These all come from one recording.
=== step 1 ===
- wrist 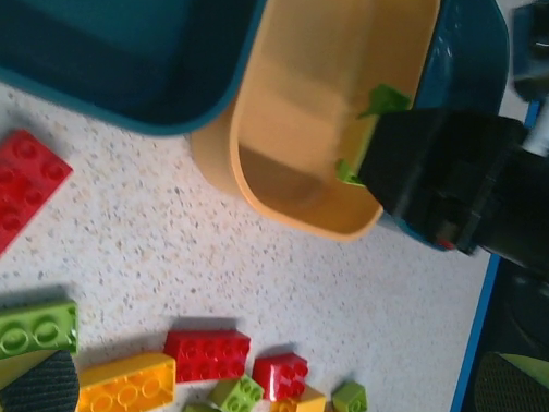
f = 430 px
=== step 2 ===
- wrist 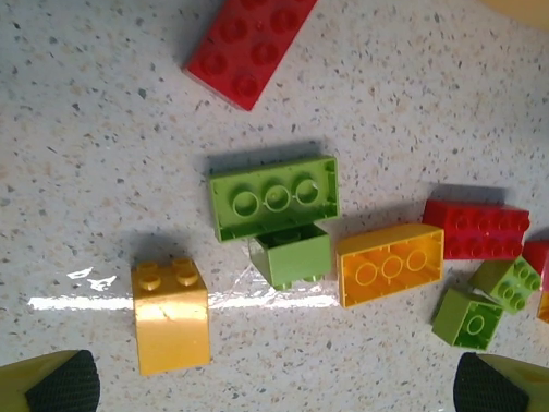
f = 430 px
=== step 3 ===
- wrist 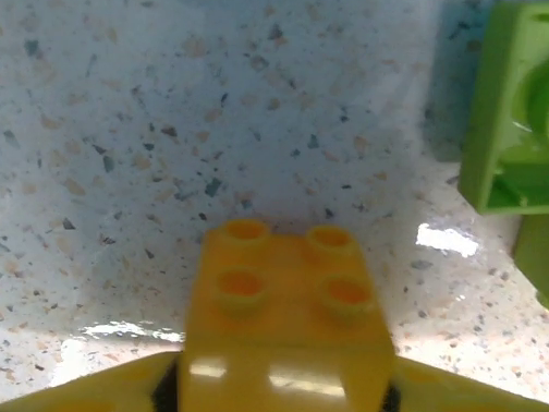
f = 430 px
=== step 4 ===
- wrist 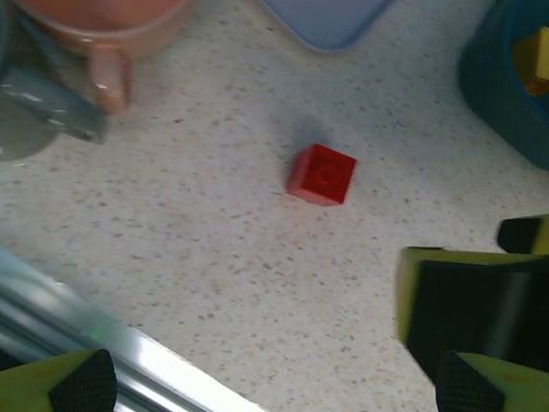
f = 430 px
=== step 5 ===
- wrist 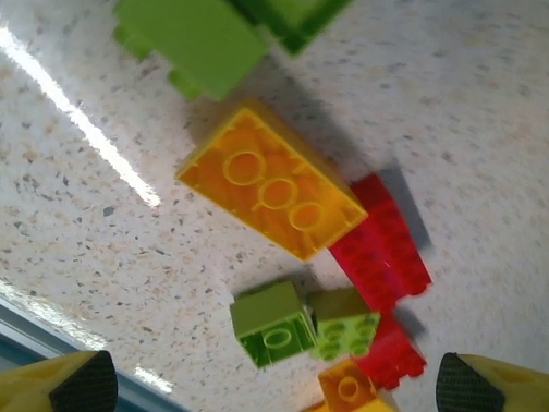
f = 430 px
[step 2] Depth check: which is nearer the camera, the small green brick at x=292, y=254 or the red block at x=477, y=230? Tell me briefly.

The small green brick, I think.

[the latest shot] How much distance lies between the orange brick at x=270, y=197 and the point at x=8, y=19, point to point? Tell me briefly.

Around 9.0 cm, point to point.

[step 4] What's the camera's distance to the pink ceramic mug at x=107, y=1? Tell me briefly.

Roughly 28.5 cm from the viewpoint.

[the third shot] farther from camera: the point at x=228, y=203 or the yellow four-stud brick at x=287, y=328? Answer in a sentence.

The point at x=228, y=203 is further.

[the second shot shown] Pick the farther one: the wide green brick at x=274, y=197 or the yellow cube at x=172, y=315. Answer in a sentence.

My answer is the wide green brick.

